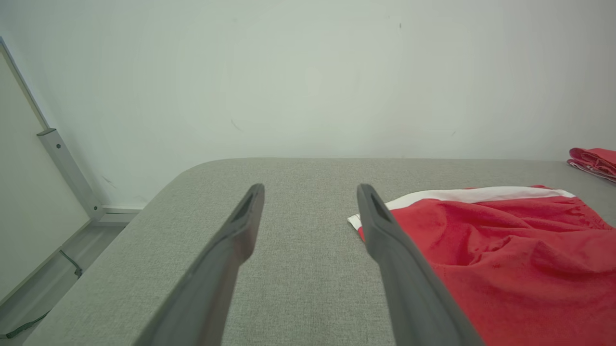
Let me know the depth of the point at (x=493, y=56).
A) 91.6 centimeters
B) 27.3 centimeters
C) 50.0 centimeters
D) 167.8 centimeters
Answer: C
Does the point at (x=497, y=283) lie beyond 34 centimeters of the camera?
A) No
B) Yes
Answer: A
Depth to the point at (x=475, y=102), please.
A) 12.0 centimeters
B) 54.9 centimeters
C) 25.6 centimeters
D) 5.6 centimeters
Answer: B
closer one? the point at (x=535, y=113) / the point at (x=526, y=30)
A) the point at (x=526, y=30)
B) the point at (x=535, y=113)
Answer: A
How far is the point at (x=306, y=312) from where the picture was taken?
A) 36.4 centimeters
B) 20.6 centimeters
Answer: B
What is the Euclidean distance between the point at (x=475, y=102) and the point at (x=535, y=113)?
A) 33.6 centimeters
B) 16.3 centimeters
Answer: B
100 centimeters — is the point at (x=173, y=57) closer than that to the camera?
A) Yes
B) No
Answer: A
